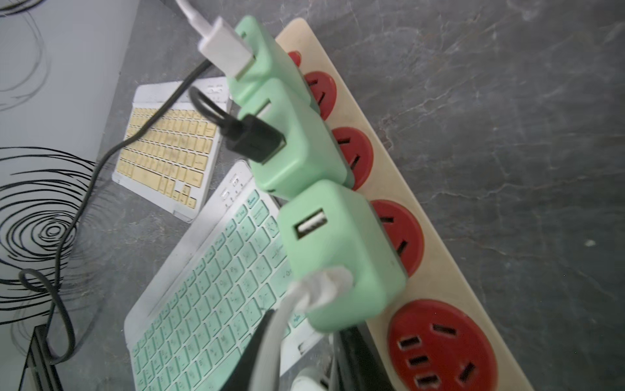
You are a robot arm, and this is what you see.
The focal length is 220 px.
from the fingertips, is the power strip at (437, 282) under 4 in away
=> yes
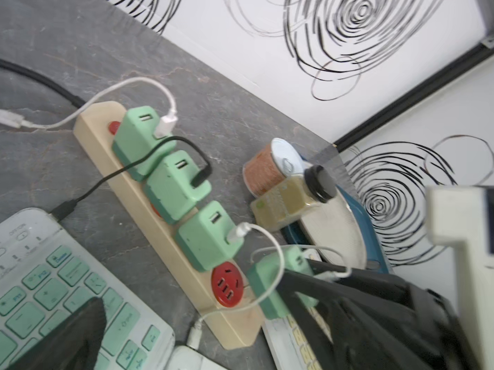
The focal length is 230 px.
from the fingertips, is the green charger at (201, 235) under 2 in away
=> no
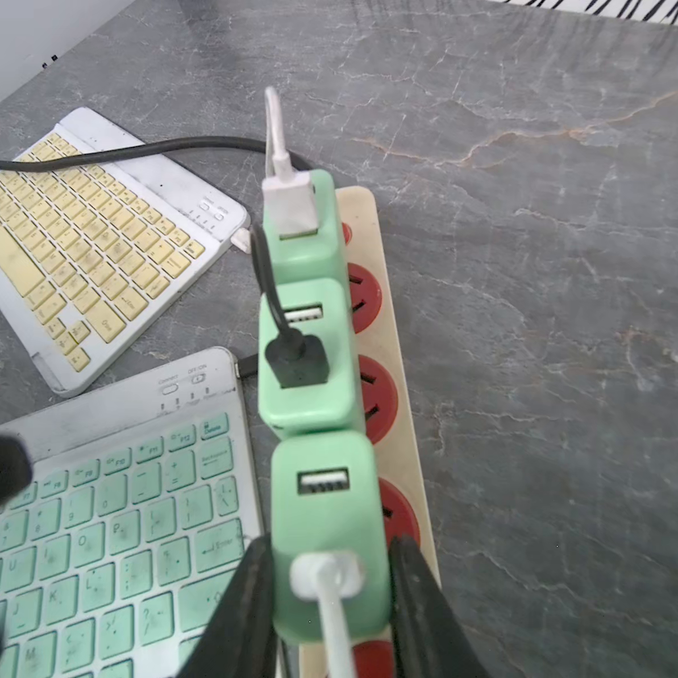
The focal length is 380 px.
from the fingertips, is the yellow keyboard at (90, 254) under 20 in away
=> yes
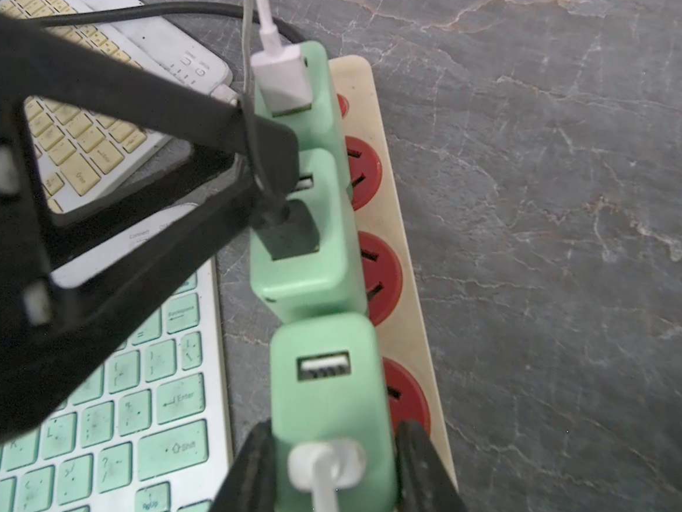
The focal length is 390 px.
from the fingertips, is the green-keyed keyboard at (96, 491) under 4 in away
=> no
